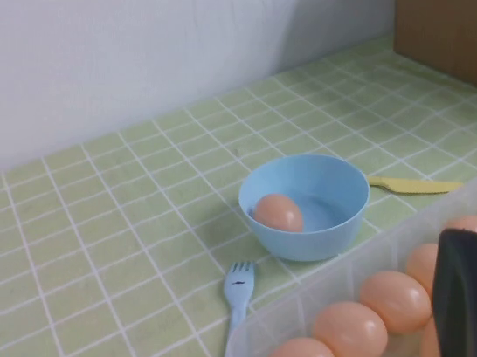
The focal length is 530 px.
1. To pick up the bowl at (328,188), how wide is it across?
11.5 centimeters
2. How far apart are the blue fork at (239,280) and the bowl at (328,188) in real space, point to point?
14.0 centimeters
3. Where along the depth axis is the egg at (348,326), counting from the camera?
36.4 centimeters
